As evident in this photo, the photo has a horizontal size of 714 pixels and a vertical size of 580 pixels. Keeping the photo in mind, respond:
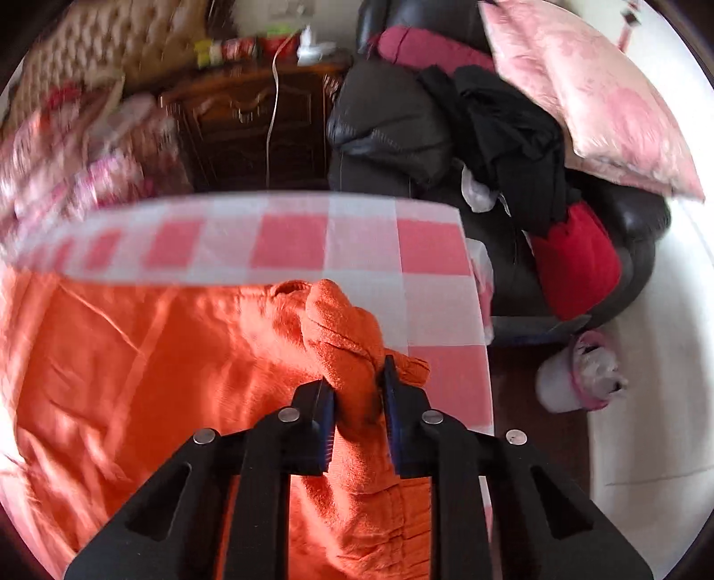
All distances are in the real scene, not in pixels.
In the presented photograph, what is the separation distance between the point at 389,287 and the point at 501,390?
2.521 ft

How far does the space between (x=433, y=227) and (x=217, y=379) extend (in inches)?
7.82

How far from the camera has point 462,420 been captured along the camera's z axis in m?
0.149

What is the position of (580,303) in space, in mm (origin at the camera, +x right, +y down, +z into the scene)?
(410, 11, 387)

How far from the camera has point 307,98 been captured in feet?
2.120

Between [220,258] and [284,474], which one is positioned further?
[220,258]

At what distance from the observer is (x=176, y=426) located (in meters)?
0.125

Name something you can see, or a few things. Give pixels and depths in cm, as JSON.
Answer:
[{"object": "orange pants", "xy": [352, 357], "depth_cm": 10.6}]

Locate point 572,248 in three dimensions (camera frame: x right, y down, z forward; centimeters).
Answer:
(33.6, -7.7, 33.1)

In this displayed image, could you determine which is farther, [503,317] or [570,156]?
[503,317]

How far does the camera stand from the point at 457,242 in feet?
0.707

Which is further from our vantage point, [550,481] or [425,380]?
[425,380]

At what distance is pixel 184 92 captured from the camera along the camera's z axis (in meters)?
0.534

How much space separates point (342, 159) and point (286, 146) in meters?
0.512

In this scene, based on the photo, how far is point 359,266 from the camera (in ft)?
0.651

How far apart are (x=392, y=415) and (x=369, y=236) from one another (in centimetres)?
15.7

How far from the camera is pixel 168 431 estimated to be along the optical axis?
4.83 inches

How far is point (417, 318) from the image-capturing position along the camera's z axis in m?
0.181
